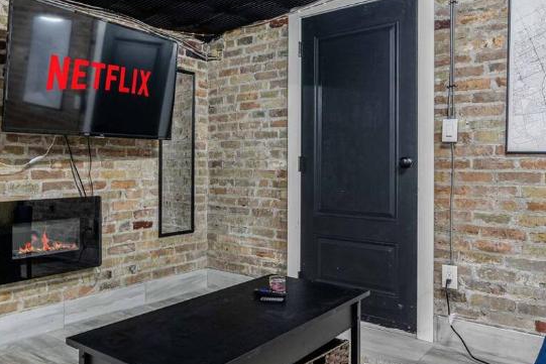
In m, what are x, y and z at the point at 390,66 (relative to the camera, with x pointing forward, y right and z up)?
(3.15, 0.76, 0.77)

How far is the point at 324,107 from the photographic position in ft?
11.5

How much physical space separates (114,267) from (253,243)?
1.12 metres

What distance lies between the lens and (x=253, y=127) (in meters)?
4.01

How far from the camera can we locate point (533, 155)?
2.69 meters

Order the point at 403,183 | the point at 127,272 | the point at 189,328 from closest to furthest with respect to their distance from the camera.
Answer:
the point at 189,328, the point at 403,183, the point at 127,272

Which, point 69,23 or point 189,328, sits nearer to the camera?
point 189,328

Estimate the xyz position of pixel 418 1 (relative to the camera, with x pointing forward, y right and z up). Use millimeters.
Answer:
(3005, 909, 1139)

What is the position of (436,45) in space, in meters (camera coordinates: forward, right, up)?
(2.99, 1.01, 0.85)

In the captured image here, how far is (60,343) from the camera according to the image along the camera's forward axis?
9.97 ft

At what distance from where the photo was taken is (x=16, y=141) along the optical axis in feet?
9.98

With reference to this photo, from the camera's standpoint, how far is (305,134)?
143 inches

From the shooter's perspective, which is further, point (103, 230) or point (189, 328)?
point (103, 230)

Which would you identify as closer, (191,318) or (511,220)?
(191,318)

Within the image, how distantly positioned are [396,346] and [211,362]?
71.0 inches

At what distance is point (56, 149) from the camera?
3.25 m

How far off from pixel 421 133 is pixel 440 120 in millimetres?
138

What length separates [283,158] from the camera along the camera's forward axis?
12.5 ft

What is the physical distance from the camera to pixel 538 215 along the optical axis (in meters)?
2.69

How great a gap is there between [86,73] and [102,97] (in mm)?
197

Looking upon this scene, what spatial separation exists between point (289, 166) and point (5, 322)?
2.18 m

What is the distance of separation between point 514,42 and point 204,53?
2545 millimetres

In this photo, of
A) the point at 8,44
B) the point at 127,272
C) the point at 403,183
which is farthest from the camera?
the point at 127,272
